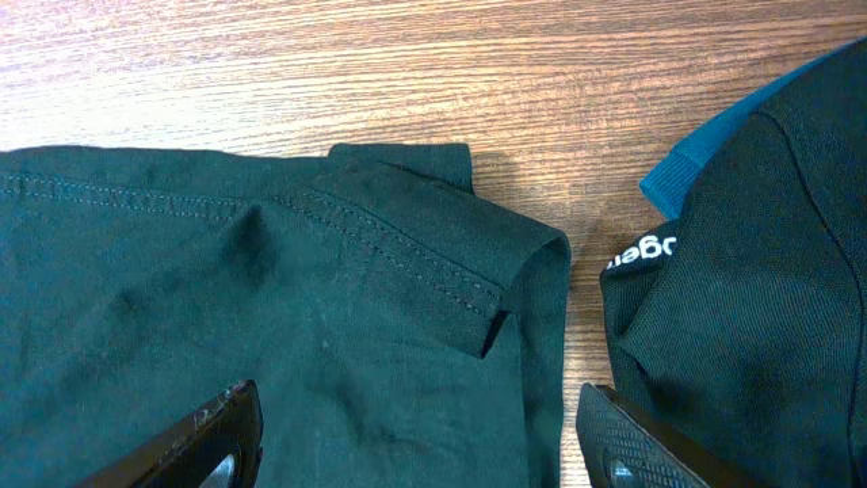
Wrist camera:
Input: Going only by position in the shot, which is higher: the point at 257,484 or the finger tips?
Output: The finger tips
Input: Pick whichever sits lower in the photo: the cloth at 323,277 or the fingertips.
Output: The fingertips
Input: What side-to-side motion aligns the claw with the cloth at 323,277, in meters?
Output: 0.042 meters left
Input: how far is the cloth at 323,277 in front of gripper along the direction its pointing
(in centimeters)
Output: About 8.0 centimeters
